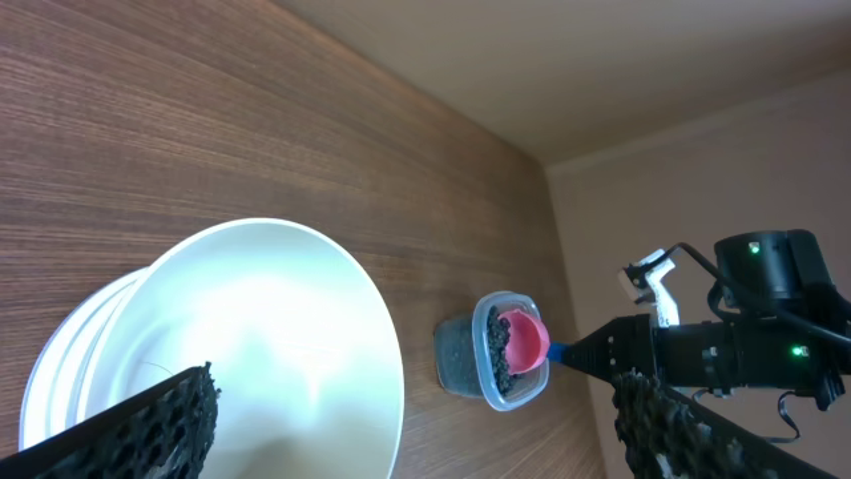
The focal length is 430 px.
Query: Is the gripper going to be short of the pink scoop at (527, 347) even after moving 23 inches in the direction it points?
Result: No.
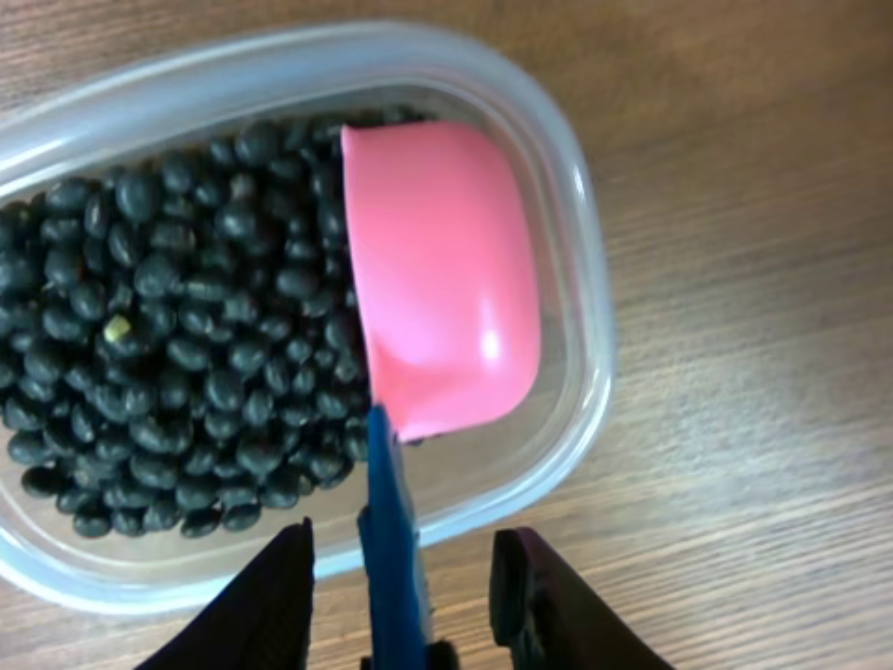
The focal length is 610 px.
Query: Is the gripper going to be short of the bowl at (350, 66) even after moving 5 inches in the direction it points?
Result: No.
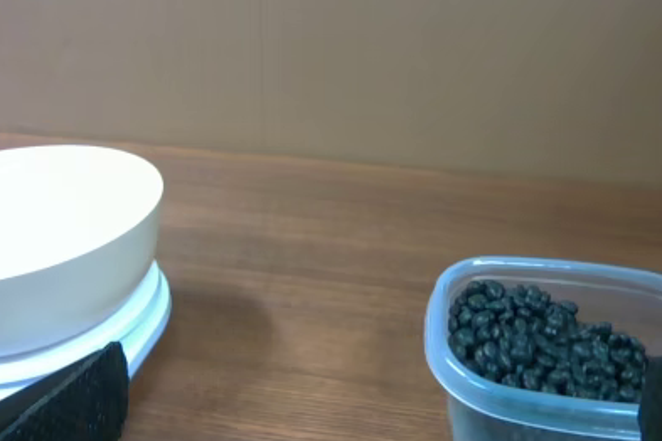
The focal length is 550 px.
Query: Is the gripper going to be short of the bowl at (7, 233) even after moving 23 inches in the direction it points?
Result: No.
